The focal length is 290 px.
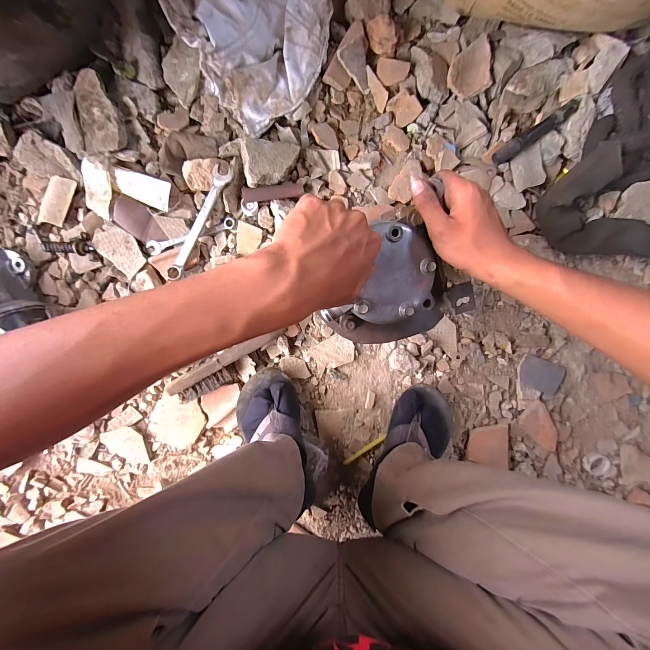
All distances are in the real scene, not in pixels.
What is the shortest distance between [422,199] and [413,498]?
1.182 ft

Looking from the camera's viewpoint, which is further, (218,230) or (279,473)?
(218,230)

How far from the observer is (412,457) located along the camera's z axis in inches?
16.93

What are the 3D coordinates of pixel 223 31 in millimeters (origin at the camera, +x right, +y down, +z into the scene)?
(-150, -431, 425)

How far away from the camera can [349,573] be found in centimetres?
36.1

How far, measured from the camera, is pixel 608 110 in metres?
0.465

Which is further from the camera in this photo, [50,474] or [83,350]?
[50,474]

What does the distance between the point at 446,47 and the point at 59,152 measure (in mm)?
652

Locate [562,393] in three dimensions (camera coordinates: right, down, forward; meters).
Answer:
(0.447, 0.128, 0.543)

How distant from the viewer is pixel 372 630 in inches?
11.82

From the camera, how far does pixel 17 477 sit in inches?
21.79

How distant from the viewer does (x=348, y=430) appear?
21.53 inches

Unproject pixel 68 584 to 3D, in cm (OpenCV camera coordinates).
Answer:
(-14.7, 14.9, 16.6)

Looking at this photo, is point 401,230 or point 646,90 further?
point 646,90

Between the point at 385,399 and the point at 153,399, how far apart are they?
1.438 ft

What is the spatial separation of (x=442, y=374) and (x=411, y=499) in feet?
0.776

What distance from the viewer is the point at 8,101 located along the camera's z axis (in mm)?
439

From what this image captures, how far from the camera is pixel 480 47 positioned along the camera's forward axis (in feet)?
1.522

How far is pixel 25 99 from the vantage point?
1.498 ft

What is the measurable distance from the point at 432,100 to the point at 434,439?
1.892 feet

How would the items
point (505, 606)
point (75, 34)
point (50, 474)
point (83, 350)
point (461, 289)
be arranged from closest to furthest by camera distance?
point (83, 350) < point (505, 606) < point (461, 289) < point (75, 34) < point (50, 474)

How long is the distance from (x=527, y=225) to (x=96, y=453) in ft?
2.915

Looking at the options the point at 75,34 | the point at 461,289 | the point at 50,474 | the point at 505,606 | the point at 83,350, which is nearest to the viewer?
the point at 83,350
